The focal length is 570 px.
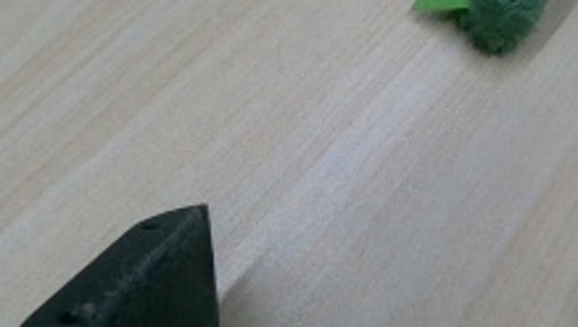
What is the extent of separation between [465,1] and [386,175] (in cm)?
4.6

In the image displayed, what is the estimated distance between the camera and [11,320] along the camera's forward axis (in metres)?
0.11

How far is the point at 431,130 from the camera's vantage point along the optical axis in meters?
0.12

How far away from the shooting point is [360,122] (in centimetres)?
12.4

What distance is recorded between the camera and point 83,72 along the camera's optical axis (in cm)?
14.3

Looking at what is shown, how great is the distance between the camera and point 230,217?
0.12 meters

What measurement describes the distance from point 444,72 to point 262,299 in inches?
2.55

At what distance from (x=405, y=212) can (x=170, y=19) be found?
0.08 m

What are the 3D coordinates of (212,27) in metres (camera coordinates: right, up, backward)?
(-0.017, 0.032, -0.145)

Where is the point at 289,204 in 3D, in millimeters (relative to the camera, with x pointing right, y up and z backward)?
(0, -8, -116)

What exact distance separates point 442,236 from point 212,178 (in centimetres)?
4.8

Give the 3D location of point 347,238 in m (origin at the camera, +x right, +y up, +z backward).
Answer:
(0.011, -0.015, -0.110)

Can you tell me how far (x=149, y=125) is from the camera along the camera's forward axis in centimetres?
13.2

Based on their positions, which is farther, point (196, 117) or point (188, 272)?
point (196, 117)

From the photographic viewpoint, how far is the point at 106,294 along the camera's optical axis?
0.07m

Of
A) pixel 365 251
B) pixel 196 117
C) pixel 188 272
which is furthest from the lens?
pixel 196 117

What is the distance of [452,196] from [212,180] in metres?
0.05

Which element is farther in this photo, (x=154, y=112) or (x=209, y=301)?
(x=154, y=112)

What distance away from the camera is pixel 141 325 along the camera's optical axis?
0.07 metres

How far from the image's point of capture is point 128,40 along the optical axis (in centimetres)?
14.6

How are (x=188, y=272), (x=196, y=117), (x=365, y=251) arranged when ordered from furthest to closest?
(x=196, y=117), (x=365, y=251), (x=188, y=272)

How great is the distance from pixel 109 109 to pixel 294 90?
41 millimetres
